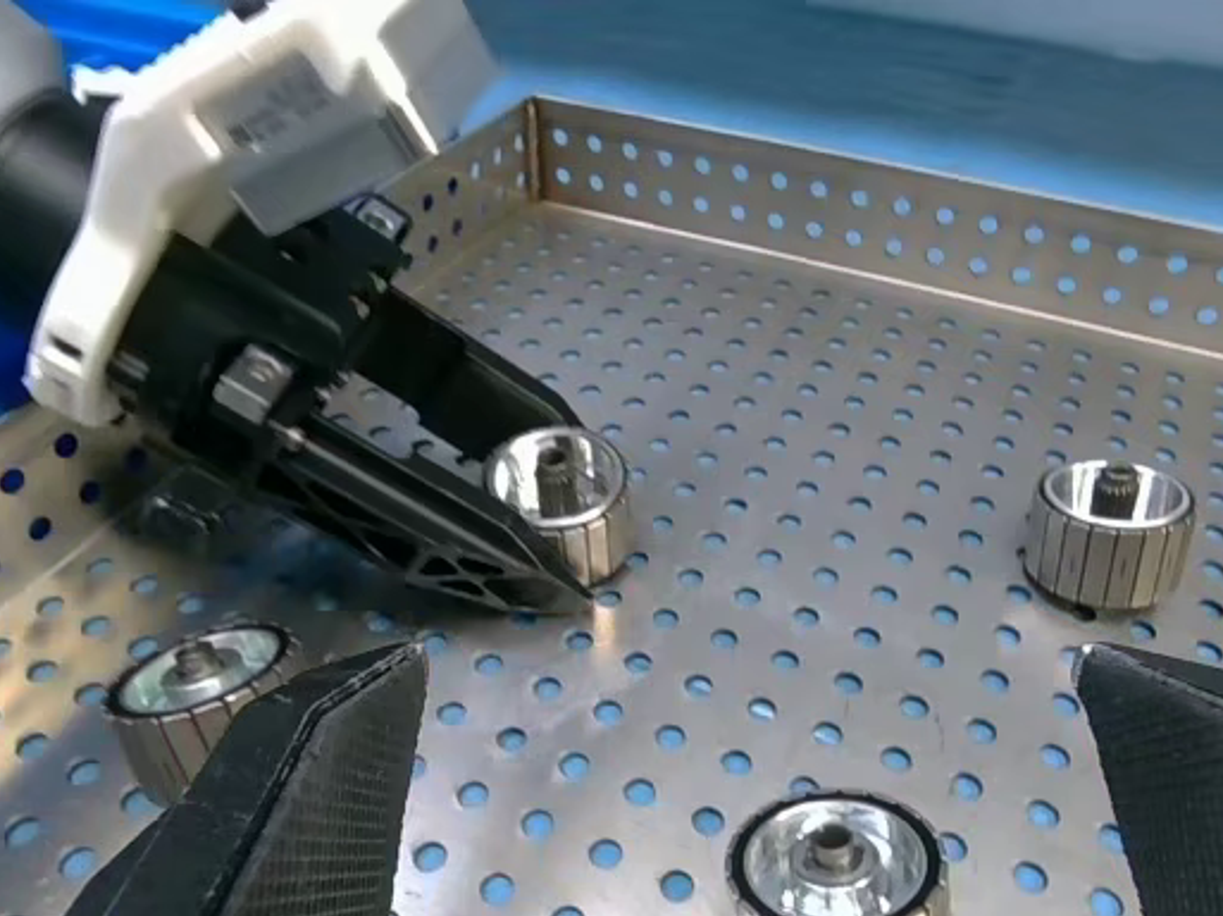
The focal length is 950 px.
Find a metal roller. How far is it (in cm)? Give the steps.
Pixel: (835, 871)
Endpoints: (737, 913), (947, 913)
Size in the image = 947 - 737 = 210 px
Actual size ~ 3.3 cm
Depth = focal length * actual size / size in the image = 950 * 3.3 / 210 = 14.9 cm
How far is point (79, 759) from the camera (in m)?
0.197
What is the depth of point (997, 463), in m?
0.266
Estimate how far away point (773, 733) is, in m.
0.203
